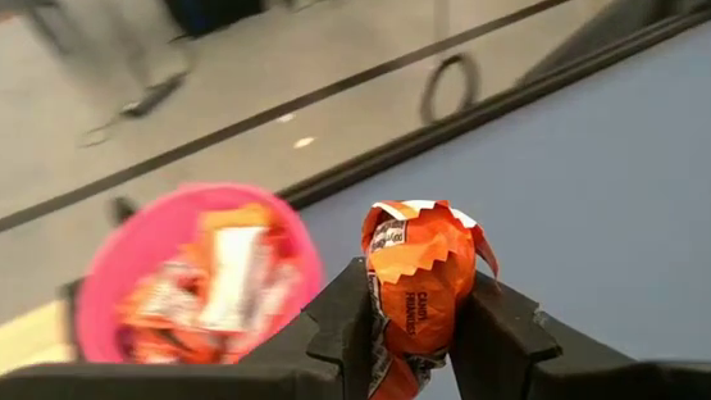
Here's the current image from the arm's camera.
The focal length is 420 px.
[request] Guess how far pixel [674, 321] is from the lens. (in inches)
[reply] about 13.2 in
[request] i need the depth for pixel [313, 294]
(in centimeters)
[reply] about 26.1 cm
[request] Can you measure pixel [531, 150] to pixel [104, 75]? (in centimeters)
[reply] about 219.8 cm
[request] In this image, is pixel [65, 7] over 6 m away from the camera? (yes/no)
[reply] no
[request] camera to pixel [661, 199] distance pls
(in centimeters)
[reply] about 40.8 cm
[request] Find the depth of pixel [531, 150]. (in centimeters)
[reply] about 45.9 cm
